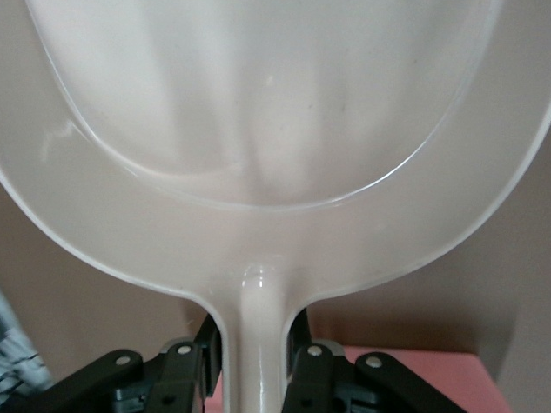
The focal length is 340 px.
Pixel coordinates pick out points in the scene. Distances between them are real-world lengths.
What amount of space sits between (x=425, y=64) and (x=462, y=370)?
299 mm

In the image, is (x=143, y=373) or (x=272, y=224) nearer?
(x=143, y=373)

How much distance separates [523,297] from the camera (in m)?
0.300

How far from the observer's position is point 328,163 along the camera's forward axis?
0.180 m

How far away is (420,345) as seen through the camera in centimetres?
34.0

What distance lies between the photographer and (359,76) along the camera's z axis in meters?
0.164

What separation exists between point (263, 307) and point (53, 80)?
141mm

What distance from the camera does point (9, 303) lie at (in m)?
0.404

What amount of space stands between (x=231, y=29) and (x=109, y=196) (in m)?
0.097

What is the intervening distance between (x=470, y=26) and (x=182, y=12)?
5.06 inches

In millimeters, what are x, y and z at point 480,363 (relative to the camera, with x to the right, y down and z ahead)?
(201, 155, 326)

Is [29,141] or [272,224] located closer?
[29,141]

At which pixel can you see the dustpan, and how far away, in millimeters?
(276, 128), 176 millimeters

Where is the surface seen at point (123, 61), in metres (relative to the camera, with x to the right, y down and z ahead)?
(-0.074, -0.070, 0.163)

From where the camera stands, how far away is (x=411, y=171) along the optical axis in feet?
0.546

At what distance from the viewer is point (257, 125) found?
17.6 centimetres

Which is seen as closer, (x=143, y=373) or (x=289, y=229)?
(x=143, y=373)

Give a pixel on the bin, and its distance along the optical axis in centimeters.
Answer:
(450,381), 30.9 centimeters

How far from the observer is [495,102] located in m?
0.139
